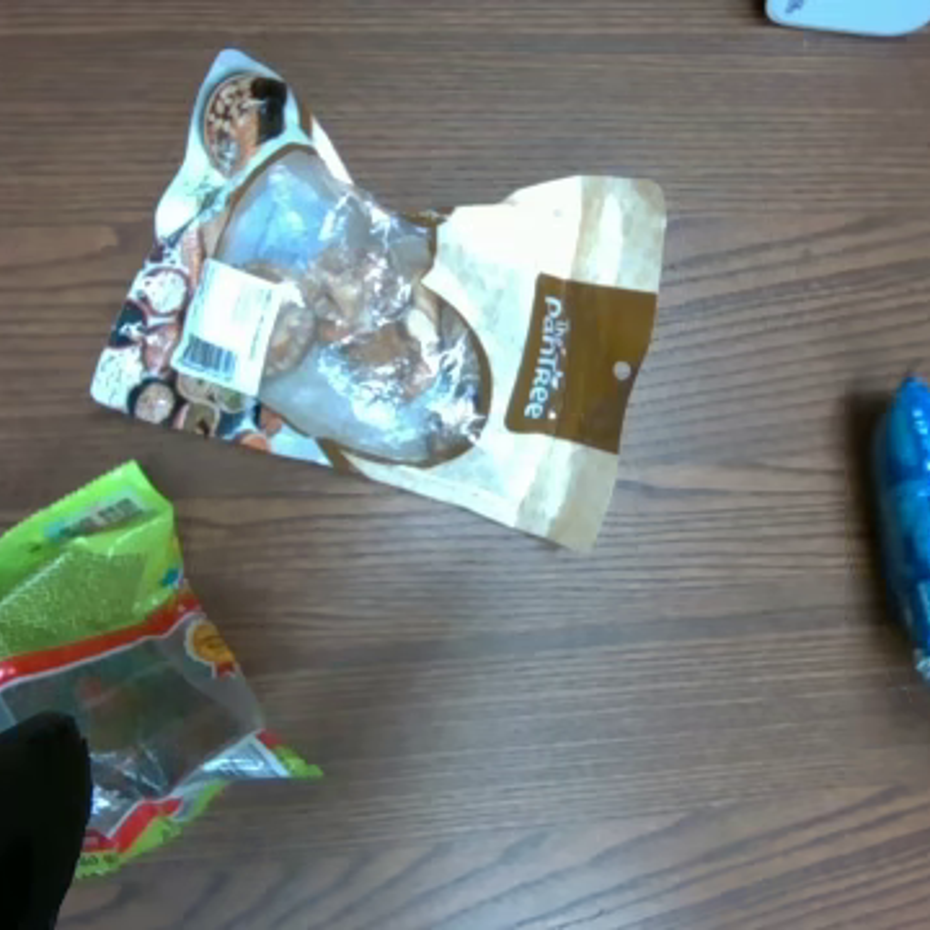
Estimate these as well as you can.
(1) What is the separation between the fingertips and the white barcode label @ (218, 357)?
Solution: approx. 28.8 cm
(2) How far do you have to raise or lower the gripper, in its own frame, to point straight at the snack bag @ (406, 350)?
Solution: down: 3.9 cm
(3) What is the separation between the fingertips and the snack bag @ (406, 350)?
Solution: approx. 27.6 cm
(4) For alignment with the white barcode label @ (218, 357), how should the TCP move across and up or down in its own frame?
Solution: left: 12.3 cm, then down: 3.9 cm
